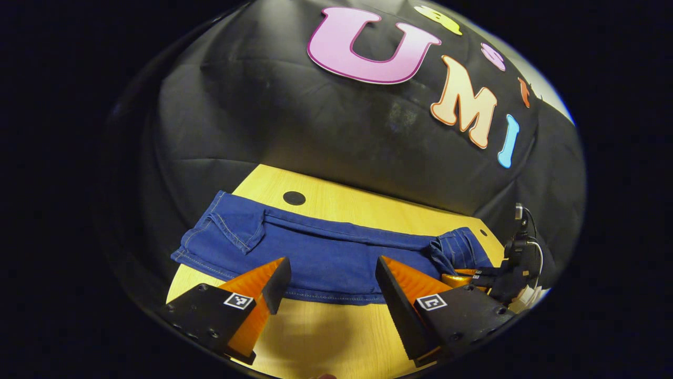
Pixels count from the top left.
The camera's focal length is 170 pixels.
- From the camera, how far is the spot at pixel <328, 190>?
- Roughly 18.6 inches
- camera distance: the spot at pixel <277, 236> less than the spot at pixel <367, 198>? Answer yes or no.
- Yes
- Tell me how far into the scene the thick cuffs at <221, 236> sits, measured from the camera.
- Roughly 9.0 inches
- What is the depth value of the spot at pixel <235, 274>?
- Roughly 7.2 inches
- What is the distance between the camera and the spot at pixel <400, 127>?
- Roughly 14.9 inches
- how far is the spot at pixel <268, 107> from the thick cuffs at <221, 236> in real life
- Roughly 14.2 inches
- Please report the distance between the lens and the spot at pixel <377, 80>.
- Roughly 11.8 inches
